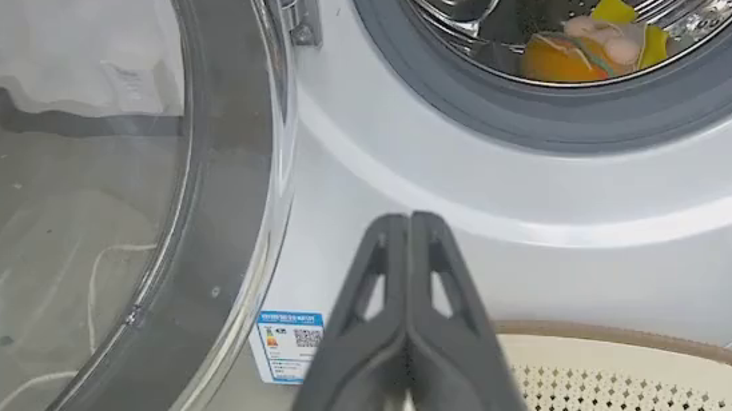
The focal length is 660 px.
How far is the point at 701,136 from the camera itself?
0.47 m

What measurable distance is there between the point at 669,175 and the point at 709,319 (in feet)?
0.50

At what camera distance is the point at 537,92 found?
0.51 m

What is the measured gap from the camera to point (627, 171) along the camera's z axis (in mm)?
492

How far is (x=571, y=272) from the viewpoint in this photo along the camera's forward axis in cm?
54.2

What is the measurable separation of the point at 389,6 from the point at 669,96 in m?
0.22

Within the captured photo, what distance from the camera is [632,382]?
57.1 centimetres

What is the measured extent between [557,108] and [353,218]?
0.19m

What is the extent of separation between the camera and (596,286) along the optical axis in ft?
1.79

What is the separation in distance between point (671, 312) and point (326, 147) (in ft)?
1.08

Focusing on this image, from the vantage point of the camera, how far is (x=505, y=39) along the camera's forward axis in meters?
0.83

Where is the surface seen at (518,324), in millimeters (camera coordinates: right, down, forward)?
(136, 106, 572)

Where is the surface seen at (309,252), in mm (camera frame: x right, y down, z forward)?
(-49, 42, 579)

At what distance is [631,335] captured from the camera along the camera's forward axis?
0.55 meters

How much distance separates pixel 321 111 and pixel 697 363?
379 mm

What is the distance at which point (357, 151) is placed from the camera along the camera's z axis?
0.52 meters

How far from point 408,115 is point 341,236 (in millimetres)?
124

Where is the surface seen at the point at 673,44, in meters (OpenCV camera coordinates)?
(0.315, -0.164, 0.639)
